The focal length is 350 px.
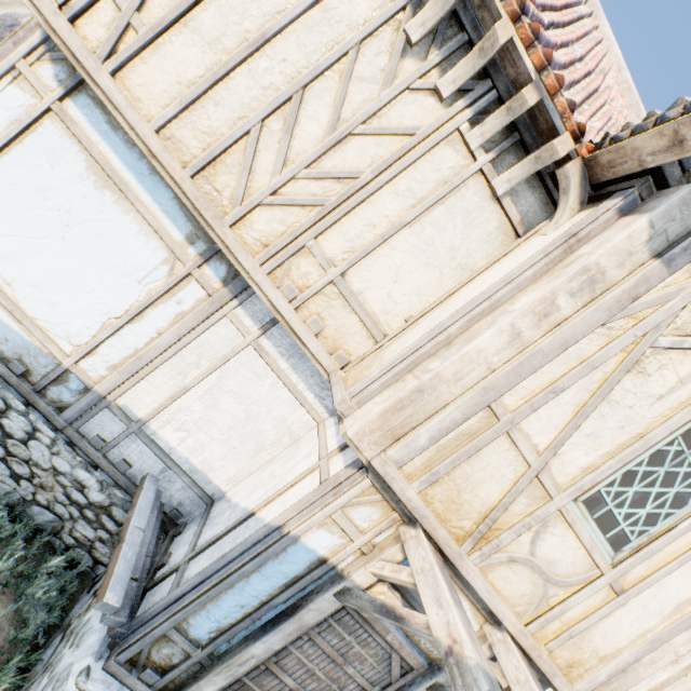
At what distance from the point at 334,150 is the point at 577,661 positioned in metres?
5.38

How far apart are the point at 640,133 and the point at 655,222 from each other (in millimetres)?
665

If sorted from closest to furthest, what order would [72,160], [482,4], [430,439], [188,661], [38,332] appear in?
[430,439] < [482,4] < [188,661] < [72,160] < [38,332]

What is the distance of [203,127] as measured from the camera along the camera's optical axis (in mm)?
3072

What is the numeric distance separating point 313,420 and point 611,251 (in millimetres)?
3426

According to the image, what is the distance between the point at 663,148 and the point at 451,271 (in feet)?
5.63

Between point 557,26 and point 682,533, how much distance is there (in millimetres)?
5438

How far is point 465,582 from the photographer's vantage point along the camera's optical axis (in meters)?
3.11

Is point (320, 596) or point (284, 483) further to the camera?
point (284, 483)

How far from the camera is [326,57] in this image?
3.01 m

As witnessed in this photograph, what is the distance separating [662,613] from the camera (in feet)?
10.8

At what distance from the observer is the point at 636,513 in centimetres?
300

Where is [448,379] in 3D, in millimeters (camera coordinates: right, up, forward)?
(764, -252, 2559)

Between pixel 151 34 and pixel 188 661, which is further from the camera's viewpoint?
pixel 188 661

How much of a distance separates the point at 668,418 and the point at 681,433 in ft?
0.70

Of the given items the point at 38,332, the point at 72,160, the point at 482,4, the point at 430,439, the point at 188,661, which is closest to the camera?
the point at 430,439

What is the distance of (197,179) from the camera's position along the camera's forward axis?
316cm

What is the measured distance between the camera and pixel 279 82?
120 inches

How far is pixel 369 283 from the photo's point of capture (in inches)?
138

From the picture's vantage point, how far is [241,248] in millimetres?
3273

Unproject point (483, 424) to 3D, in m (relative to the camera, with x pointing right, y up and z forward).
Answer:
(1.06, -0.61, 2.67)

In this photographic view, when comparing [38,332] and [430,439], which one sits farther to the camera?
[38,332]

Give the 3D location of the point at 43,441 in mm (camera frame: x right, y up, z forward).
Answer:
(-3444, -1091, 3943)
